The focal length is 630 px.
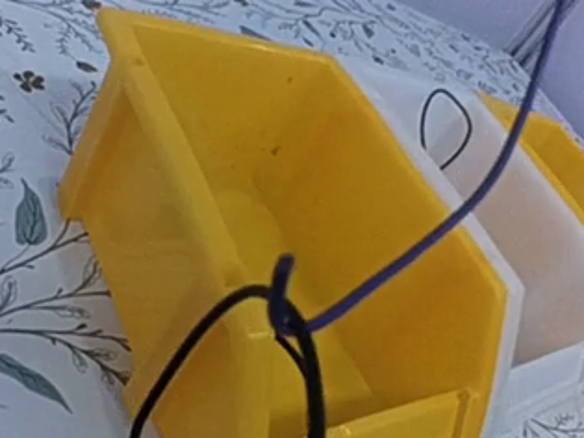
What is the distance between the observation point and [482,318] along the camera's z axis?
22.1cm

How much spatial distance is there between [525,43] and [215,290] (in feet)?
2.969

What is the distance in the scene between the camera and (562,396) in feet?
0.935

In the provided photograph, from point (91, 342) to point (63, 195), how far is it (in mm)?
64

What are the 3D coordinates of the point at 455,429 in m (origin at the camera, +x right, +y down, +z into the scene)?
(0.061, 0.078, 0.221)

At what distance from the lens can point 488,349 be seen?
0.725 feet

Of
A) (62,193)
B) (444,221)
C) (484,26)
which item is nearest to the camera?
(444,221)

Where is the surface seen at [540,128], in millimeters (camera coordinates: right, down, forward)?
(179, -66, 431)

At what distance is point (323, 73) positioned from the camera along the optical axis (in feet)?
0.925

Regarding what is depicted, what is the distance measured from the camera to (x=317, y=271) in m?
0.285

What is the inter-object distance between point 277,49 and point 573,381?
0.710 ft

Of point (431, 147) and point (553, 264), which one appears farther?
point (431, 147)

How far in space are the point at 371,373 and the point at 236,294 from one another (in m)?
0.128

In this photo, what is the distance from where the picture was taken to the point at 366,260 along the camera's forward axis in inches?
10.39

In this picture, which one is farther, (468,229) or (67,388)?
(468,229)

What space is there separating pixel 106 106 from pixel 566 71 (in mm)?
836

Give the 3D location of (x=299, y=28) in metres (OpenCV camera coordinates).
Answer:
(0.007, -0.159, 0.513)

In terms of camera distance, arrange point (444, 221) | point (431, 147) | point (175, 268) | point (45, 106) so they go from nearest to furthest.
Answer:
point (175, 268)
point (444, 221)
point (45, 106)
point (431, 147)

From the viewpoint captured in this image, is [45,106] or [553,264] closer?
[45,106]

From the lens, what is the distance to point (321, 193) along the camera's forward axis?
0.929 ft

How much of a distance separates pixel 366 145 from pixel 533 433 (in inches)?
7.01

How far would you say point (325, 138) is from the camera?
0.282 meters

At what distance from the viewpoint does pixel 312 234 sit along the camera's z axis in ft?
0.945
